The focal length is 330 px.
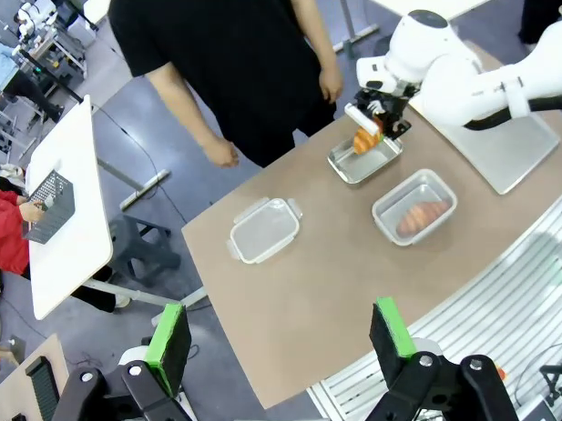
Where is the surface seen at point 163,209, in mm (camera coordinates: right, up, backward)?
(-835, 9, -2252)

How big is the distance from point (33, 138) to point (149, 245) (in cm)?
351.5

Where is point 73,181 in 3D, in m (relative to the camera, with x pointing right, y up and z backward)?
(-0.978, 0.142, -1.344)

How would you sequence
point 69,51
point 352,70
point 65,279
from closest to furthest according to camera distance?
point 65,279 < point 352,70 < point 69,51

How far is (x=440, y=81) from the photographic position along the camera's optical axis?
49.0 centimetres

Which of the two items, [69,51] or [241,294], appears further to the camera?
[69,51]

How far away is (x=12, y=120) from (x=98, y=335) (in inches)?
167.57

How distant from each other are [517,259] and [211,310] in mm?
1597

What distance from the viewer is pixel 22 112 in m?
4.194

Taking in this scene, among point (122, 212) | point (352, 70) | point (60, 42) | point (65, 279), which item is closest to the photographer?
point (65, 279)

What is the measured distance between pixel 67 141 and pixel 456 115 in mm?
1786

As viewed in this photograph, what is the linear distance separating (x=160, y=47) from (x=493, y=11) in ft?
8.989

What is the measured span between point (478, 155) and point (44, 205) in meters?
1.743

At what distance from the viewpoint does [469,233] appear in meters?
0.722

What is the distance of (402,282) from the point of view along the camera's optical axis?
73.8 cm

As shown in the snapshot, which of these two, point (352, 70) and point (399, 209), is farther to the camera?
point (352, 70)

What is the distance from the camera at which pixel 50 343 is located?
3.445 feet

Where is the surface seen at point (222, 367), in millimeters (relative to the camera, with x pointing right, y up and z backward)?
(-329, -884, -1697)

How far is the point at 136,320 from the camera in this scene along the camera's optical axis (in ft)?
6.632

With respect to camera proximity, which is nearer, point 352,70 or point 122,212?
point 352,70

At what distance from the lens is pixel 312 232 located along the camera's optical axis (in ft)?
2.827

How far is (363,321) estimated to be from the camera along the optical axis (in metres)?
0.734

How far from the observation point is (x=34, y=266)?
124.3 centimetres
